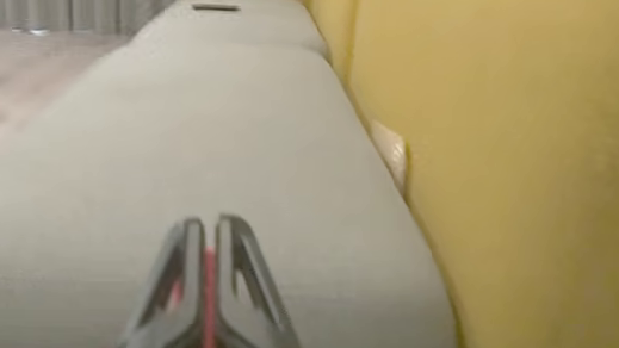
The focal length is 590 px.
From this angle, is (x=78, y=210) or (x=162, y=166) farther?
(x=162, y=166)

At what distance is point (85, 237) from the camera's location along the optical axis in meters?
0.54

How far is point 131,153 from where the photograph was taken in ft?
2.31

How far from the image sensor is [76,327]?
1.628 ft

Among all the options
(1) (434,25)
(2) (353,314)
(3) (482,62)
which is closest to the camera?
(2) (353,314)

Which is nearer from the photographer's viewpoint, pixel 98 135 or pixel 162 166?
pixel 162 166

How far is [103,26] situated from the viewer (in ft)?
11.46

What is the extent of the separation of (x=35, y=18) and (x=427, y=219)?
3.41 m

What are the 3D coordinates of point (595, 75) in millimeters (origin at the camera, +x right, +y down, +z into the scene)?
(195, -68, 448)

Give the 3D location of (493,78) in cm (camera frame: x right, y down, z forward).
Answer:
(17.0, -9.0, 59.8)

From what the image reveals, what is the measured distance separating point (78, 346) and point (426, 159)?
478 mm

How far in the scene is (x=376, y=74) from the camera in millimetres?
1161

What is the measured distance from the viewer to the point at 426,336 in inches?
21.84

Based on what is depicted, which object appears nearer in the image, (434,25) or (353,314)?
(353,314)

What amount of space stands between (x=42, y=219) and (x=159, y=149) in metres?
0.20

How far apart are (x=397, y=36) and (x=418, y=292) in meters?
0.56

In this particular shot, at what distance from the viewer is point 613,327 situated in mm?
475

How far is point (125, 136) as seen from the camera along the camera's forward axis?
0.75m

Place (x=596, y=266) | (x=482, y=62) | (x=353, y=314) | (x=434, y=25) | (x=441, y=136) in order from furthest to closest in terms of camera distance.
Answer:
(x=434, y=25) → (x=441, y=136) → (x=482, y=62) → (x=353, y=314) → (x=596, y=266)

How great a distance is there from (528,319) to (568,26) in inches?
9.12

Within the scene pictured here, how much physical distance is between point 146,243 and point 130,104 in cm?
40.3

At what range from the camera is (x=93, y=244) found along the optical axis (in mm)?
529

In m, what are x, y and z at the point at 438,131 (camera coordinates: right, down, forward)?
(0.149, -0.050, 0.739)
